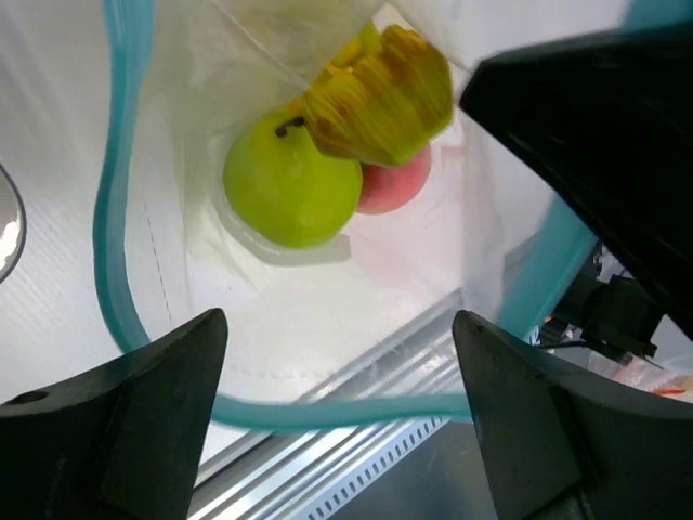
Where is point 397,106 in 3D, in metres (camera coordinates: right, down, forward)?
(0.018, -0.058, 0.155)

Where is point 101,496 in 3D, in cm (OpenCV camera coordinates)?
(-4.3, 4.1, 7.3)

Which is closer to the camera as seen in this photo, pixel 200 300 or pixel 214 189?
pixel 214 189

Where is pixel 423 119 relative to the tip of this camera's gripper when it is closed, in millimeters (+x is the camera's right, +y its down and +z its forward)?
(30, -73, 8)

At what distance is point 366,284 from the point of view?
40.0 centimetres

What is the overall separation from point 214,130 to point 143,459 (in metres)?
0.24

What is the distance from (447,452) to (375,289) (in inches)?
11.15

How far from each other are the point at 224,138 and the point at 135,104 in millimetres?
57

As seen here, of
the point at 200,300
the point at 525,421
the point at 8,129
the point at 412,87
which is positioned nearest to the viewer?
the point at 525,421

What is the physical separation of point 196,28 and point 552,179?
25.3 cm

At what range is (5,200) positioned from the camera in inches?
6.96

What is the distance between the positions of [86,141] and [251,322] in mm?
175

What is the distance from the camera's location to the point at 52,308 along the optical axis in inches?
10.80

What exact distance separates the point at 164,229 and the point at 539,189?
0.40 metres

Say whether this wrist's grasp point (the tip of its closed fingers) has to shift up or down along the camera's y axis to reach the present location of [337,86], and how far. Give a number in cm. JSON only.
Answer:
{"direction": "up", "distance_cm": 8.6}

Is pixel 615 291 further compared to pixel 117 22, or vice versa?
pixel 615 291

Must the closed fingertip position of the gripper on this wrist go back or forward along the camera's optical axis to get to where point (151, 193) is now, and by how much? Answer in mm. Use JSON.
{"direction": "forward", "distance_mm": 131}

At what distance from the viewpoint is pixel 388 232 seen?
1.290ft

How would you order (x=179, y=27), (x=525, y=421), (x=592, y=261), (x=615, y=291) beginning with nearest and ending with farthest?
(x=525, y=421), (x=179, y=27), (x=615, y=291), (x=592, y=261)

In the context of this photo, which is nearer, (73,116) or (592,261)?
(73,116)

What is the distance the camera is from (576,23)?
0.43 m

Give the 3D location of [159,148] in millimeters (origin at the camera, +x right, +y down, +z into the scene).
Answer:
(-123, -75, 274)

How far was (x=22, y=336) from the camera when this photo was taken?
0.888 feet

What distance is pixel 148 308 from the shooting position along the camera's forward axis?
11.96 inches

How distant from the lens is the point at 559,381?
83 mm

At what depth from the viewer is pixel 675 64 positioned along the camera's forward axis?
73 millimetres

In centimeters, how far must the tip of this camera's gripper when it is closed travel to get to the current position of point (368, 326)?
27.3
